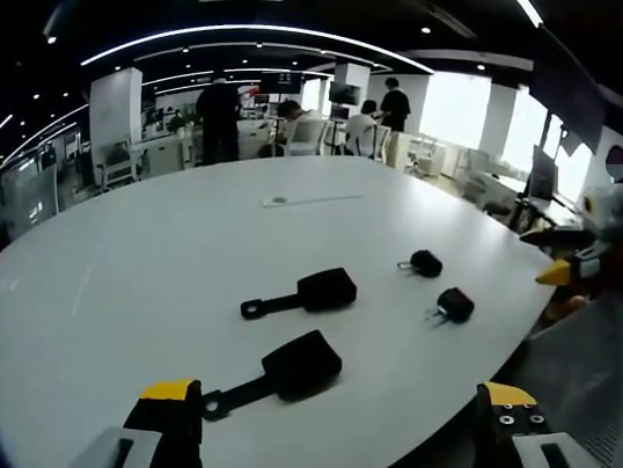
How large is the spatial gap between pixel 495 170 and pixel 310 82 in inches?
185.23

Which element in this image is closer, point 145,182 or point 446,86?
point 145,182

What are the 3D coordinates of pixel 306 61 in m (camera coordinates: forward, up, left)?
(5.004, 4.275, 0.242)

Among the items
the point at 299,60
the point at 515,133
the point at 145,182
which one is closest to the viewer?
the point at 145,182

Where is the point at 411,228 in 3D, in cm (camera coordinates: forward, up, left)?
(56.9, 1.7, -24.4)

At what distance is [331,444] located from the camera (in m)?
0.170

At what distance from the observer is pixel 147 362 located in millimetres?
230

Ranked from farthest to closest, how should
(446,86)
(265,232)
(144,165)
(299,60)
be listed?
(299,60)
(446,86)
(144,165)
(265,232)

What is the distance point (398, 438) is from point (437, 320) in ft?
0.631

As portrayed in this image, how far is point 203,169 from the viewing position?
985 mm

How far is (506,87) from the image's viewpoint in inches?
109.42

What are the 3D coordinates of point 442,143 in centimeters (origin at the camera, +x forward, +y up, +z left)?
(393.4, 179.4, -239.5)

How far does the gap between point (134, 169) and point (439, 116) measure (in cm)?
521.1

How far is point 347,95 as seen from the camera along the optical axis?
329.9 cm

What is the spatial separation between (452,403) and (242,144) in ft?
10.396

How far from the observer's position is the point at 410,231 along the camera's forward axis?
55.9cm

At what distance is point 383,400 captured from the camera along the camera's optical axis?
21.2 centimetres

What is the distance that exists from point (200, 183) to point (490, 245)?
94.6 centimetres

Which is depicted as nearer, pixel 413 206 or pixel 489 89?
pixel 413 206

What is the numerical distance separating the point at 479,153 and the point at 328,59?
13.609ft

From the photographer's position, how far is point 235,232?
20.16 inches

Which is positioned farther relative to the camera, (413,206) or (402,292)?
(413,206)

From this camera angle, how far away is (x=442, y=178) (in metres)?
3.735
